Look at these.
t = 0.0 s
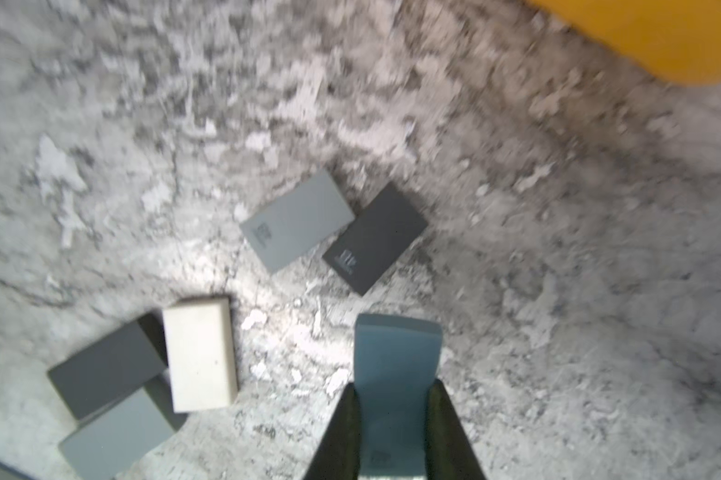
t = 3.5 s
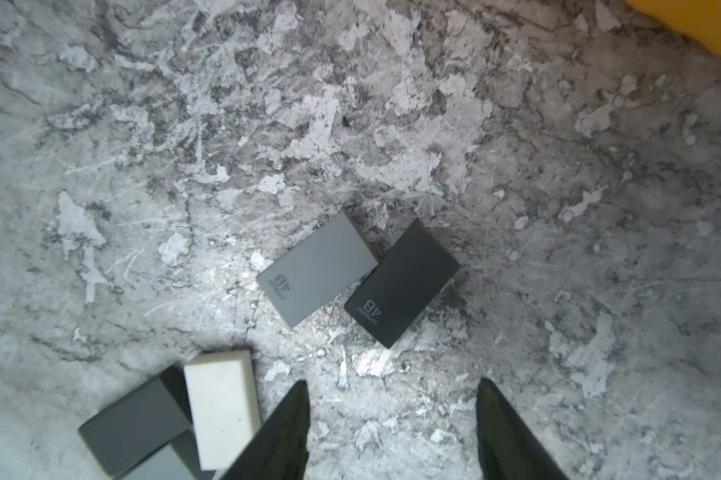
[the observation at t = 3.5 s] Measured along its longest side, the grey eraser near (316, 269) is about 0.045 m.
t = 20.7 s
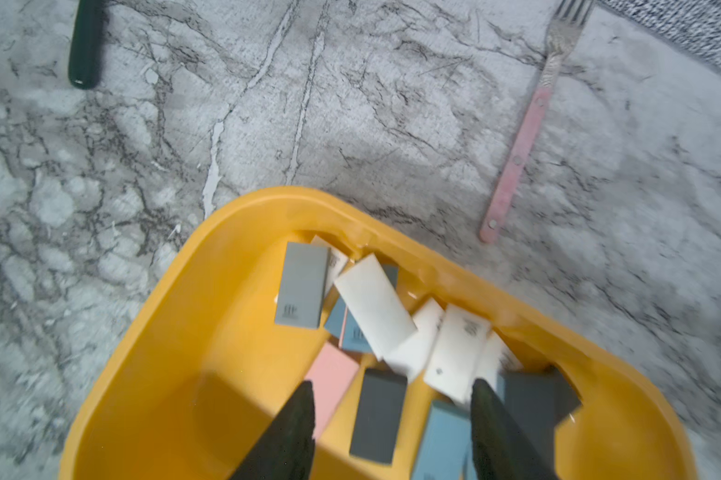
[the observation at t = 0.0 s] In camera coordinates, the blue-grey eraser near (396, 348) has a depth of 0.084 m.
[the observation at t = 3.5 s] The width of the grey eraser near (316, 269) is 0.025 m.
